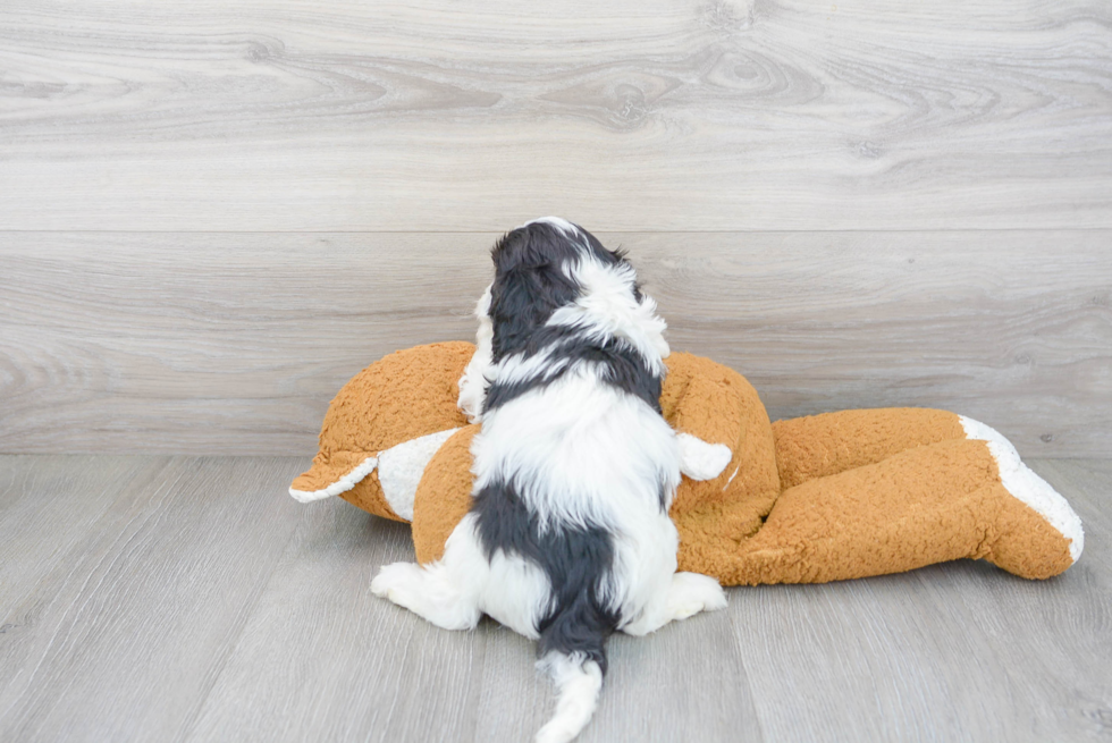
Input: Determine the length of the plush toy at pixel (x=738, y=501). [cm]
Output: I make the plush toy at pixel (x=738, y=501) about 58.0 centimeters.
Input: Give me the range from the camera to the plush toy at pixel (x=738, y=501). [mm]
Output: 851 millimeters.
